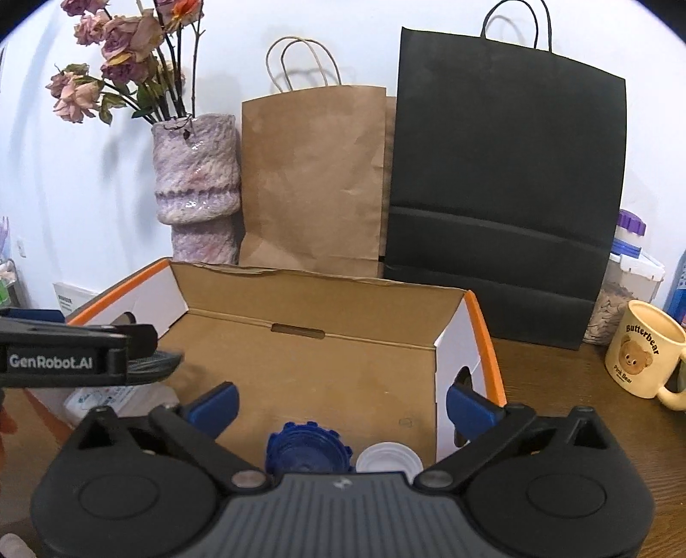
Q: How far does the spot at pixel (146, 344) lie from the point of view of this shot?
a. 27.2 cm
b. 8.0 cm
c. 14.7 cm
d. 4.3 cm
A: c.
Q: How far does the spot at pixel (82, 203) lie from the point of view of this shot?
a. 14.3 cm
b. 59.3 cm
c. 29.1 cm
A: b.
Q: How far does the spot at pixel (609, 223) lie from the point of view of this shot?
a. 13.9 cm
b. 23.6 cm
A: b.
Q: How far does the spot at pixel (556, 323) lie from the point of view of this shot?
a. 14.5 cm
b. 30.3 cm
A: b.
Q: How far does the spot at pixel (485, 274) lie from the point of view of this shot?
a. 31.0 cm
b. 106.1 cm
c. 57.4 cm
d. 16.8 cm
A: a.
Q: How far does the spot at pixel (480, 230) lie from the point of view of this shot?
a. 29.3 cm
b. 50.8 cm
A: a.
